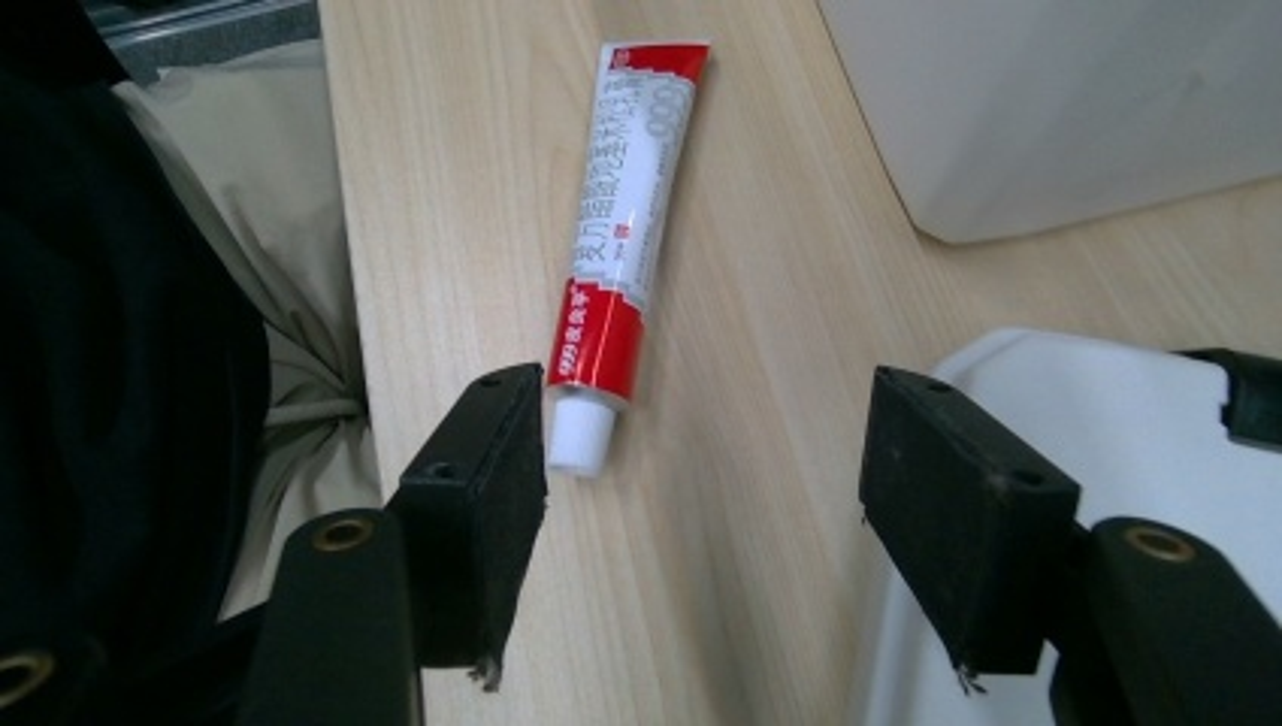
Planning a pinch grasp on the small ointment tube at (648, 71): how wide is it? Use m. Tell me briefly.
In reality, the small ointment tube at (648, 71) is 0.021 m wide.

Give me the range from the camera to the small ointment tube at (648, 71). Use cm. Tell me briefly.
From the viewpoint of this photo, the small ointment tube at (648, 71) is 19.5 cm away.

